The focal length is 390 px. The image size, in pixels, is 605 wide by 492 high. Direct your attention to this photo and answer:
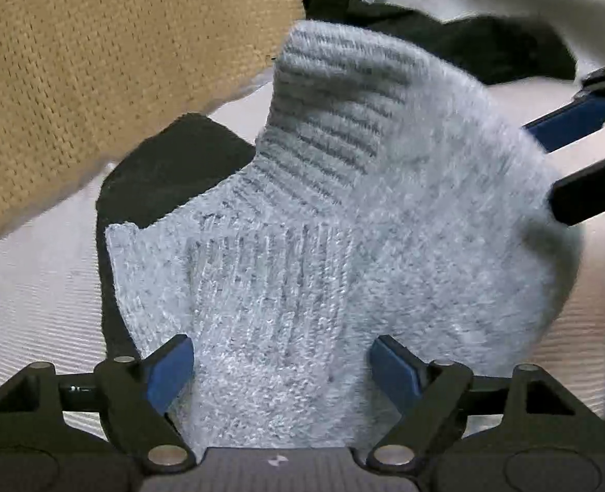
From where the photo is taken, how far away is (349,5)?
592 millimetres

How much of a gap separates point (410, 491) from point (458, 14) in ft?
2.43

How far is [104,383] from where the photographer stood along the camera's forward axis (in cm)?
8.7

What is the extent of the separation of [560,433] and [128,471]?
85 millimetres

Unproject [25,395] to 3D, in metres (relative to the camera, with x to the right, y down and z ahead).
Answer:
(-0.075, 0.041, 0.078)

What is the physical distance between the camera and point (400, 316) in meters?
0.16

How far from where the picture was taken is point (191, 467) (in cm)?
6.1

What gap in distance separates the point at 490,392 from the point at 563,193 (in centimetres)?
10.5

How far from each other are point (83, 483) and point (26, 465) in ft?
0.05

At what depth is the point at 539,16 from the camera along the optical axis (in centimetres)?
46.3

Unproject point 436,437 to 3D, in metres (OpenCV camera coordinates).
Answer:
(0.029, 0.040, 0.071)

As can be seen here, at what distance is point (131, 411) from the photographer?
0.250 feet

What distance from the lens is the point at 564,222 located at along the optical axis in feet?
0.48

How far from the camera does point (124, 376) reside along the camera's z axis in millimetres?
93

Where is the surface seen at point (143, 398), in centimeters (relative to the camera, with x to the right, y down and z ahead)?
(-3.9, 3.7, 8.3)

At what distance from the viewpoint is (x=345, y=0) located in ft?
1.95

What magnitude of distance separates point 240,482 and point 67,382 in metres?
0.06

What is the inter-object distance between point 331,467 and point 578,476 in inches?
1.89
